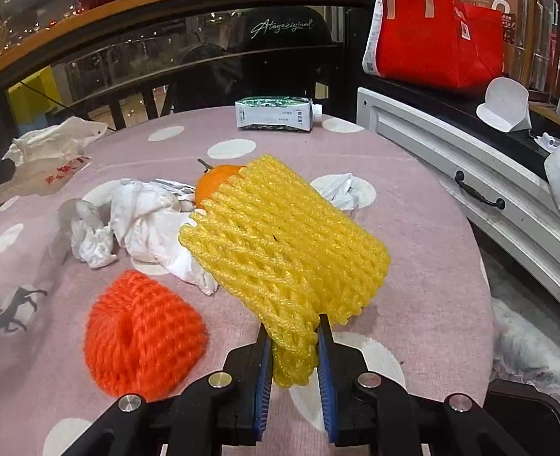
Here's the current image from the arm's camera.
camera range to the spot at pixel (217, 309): 19.9 centimeters.
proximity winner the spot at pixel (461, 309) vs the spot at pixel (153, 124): The spot at pixel (461, 309).
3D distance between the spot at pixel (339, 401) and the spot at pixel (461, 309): 15.9 centimeters.
